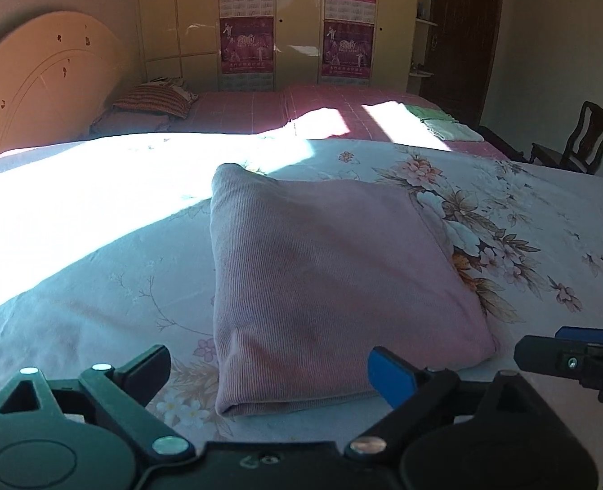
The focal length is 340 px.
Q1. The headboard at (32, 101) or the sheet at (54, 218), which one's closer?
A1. The sheet.

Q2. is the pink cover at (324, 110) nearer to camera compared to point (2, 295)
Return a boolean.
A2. False

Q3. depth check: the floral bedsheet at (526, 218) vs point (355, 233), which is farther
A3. The floral bedsheet at (526, 218).

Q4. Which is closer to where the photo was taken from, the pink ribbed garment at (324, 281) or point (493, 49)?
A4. The pink ribbed garment at (324, 281).

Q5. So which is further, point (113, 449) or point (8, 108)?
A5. Point (8, 108).

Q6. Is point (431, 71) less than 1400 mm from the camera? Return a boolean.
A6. False

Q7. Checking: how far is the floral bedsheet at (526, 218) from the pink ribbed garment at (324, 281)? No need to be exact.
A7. About 398 mm.

